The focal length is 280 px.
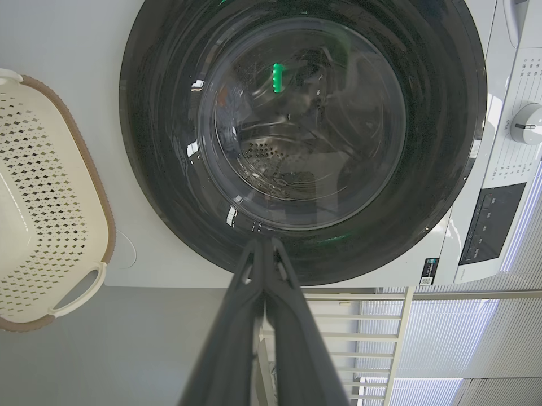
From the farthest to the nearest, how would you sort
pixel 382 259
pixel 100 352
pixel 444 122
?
pixel 100 352, pixel 382 259, pixel 444 122

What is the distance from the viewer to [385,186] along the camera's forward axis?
38.8 centimetres

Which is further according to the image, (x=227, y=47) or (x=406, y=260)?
(x=406, y=260)

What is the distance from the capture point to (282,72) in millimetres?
367

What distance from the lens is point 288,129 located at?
406 mm

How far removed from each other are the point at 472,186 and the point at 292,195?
0.260 meters

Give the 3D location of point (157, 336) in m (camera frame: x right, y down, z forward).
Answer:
(-0.338, 0.401, 0.822)

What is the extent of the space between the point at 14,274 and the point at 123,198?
0.599ft

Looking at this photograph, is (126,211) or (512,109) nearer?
(512,109)

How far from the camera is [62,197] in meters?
0.428

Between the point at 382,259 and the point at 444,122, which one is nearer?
the point at 444,122

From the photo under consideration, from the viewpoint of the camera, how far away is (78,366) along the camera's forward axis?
0.521 meters

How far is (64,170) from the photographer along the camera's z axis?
1.348 feet

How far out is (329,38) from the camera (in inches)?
13.10

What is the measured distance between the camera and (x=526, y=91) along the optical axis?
0.321 metres

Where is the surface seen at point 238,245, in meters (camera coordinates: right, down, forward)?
(-0.051, 0.068, 0.433)

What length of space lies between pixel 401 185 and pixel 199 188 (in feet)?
0.940

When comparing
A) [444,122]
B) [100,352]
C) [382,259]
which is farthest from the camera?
[100,352]

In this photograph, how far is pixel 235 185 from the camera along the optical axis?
45.1cm

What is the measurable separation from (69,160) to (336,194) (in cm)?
41.0

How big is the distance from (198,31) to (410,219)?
0.363m

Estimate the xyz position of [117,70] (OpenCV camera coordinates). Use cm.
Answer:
(-20.5, -17.7, 35.6)

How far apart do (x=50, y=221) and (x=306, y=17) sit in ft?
1.599
